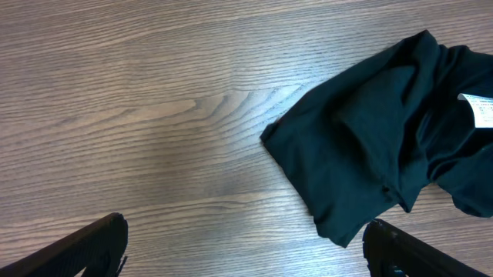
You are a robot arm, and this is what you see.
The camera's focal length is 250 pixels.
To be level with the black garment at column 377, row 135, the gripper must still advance 12.4 centimeters.
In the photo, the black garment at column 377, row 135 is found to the right of the gripper.
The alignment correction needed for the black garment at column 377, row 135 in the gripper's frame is 11.3 centimeters to the right and 2.0 centimeters down.
